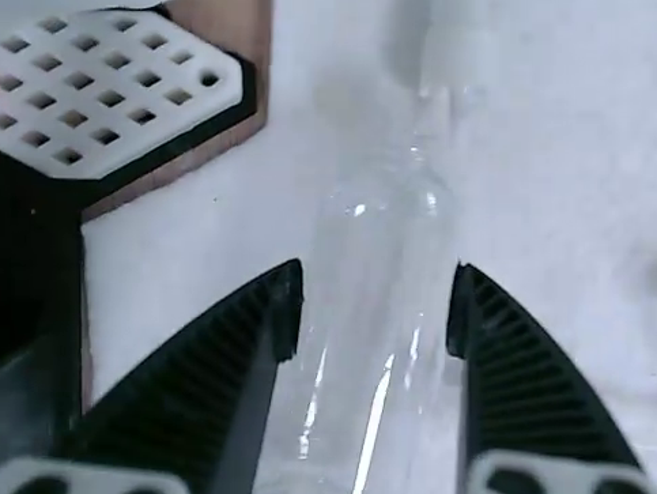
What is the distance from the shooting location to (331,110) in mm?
188

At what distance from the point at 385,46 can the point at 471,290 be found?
3.76 inches

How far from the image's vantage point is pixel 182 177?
0.18 metres

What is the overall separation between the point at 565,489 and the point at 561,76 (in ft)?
0.50

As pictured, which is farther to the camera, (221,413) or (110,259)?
(110,259)

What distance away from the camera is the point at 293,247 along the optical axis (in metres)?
0.19

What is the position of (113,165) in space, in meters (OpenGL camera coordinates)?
(-0.060, 0.023, -0.172)

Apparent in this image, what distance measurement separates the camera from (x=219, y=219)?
0.610 feet

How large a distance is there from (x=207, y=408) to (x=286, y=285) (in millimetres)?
41

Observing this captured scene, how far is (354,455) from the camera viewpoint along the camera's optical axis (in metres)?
0.20

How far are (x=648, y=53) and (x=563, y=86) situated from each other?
32 mm

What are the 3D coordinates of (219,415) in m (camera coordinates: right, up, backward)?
(-0.016, -0.025, -0.094)

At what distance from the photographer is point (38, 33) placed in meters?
0.17

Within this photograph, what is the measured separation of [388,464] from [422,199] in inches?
3.32

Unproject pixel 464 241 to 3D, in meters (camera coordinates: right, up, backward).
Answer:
(0.043, 0.002, -0.194)

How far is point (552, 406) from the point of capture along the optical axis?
0.310 ft

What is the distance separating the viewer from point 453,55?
0.629 feet

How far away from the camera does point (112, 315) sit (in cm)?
18.3

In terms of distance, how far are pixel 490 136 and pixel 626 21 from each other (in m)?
0.06

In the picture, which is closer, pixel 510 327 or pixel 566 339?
pixel 510 327
